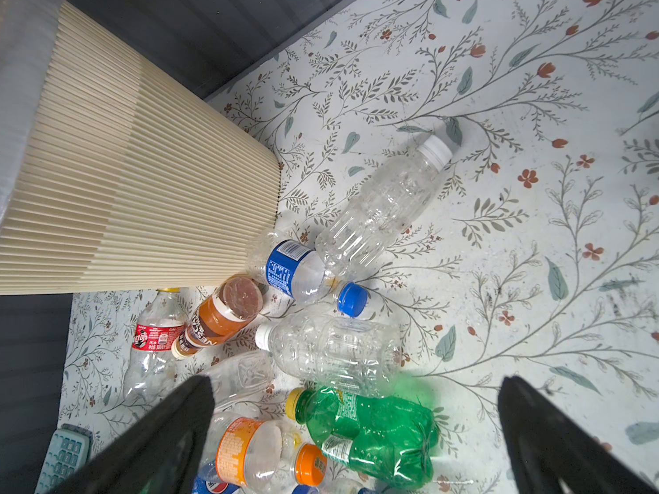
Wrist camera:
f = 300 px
Input: From the camera's perspective, does the orange-labelled bottle located at <231, 307> sit right or left of the hand?
Output: Left
Input: left or right: gripper position relative to the green bottle located at <378, 436> in the image?
Output: Left
Input: Which direction on screen, down or up, brings the green bottle located at <378, 436> to the orange-labelled bottle located at <231, 307>?
Output: Up
Input: Would the gripper's fingertips be short of the orange-labelled bottle located at <231, 307> after a 100 millimetres push forward?
Output: Yes
Input: If we drive the gripper forward 40 millimetres, do the fingertips go past the point where they'd be even with the green bottle located at <378, 436>?
Output: No
